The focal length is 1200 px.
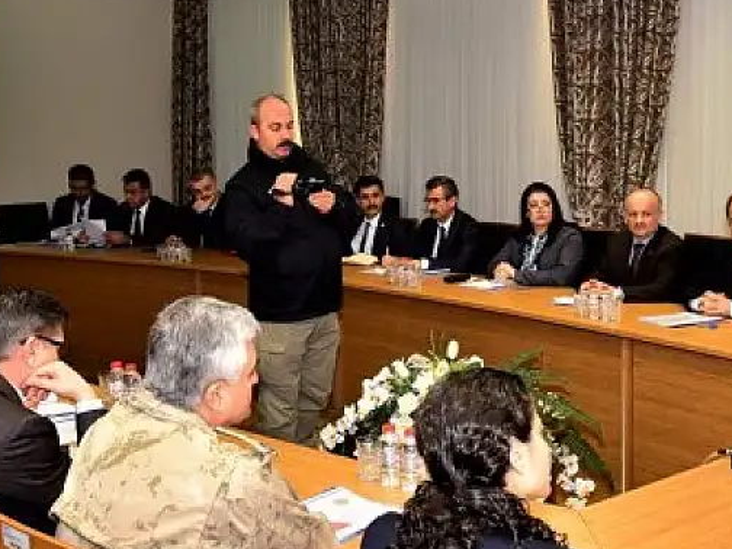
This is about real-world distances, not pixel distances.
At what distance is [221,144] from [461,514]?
9933mm

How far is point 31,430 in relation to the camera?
252 centimetres

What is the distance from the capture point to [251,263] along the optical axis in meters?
4.67

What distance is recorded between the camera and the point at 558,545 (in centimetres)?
167

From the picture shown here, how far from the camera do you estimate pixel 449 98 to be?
8.74m

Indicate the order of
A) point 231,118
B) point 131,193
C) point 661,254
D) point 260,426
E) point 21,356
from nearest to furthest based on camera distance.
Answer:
point 21,356 < point 260,426 < point 661,254 < point 131,193 < point 231,118

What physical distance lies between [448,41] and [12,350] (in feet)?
20.9

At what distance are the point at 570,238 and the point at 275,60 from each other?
475cm

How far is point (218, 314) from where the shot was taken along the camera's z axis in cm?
225

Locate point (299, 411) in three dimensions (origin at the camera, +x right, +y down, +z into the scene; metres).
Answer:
(-0.26, 0.55, 4.85)

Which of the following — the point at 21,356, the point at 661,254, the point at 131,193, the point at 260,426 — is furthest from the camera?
the point at 131,193

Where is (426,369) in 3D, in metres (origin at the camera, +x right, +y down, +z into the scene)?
(0.17, 0.26, 3.30)

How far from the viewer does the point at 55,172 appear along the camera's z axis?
11.3 meters

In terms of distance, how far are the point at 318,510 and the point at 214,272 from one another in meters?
4.57

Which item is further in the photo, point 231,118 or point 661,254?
point 231,118

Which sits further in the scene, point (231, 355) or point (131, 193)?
point (131, 193)

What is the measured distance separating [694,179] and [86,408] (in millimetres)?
4552

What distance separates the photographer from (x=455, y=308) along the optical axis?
5.85 metres

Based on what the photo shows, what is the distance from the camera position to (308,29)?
9.80 m

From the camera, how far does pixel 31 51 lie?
11026 mm

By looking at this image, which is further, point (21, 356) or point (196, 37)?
point (196, 37)

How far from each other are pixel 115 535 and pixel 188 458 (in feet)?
0.61

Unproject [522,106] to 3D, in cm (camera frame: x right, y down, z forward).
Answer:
(107, -115, 813)
